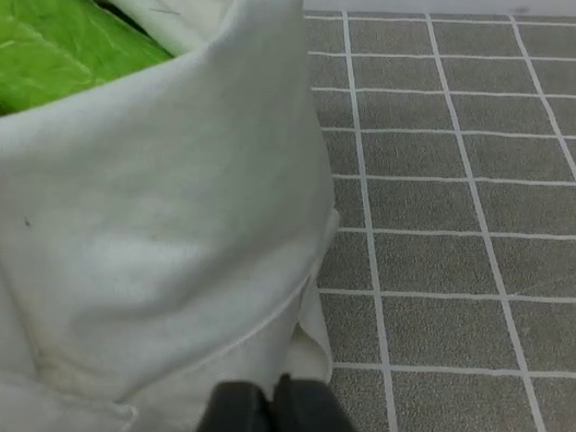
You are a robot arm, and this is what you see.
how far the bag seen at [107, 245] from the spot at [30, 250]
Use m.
0.020 m
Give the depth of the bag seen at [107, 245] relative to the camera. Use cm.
25.8 cm
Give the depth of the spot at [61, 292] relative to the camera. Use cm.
26.2 cm
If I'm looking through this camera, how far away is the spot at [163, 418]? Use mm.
286 mm
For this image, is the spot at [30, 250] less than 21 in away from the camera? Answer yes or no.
yes
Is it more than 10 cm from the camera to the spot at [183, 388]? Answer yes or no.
yes
